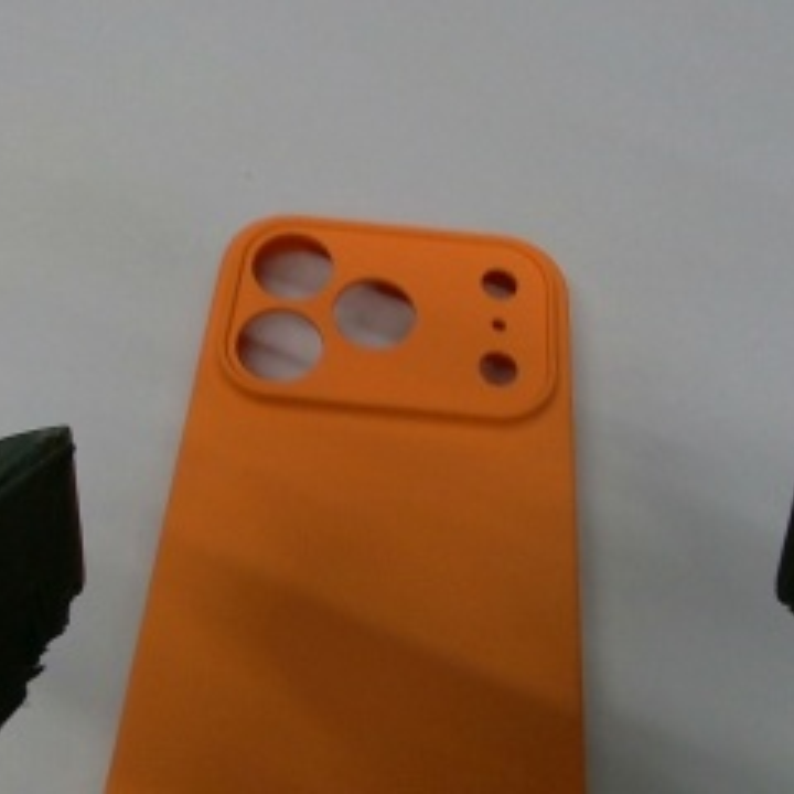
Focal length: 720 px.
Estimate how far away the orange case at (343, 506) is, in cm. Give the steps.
Physical span ≈ 7.4 cm
Endpoints: (170, 506), (573, 506)
Span in pixels = 573 - 170 = 403 px
Distance from the camera = focal length * physical span / span in pixels = 720 * 7.4 / 403 = 13.2 cm
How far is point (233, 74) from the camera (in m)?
0.191
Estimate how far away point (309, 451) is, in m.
0.136
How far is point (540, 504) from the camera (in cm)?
13.3
